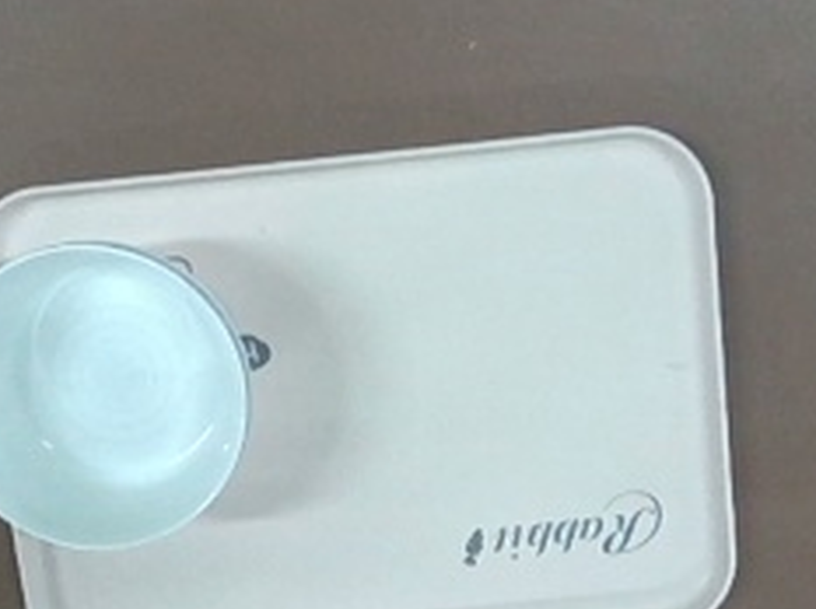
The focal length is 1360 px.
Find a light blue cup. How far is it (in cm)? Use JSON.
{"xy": [85, 365], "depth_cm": 55.2}
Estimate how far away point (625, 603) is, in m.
0.59
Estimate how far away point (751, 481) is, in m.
0.59
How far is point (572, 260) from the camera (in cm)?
56.5
